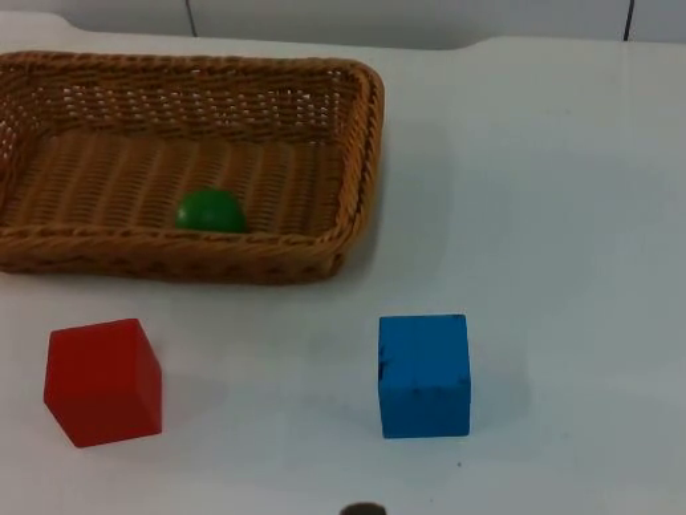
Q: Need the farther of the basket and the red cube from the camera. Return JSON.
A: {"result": "basket"}
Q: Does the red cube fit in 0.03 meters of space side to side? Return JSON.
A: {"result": false}
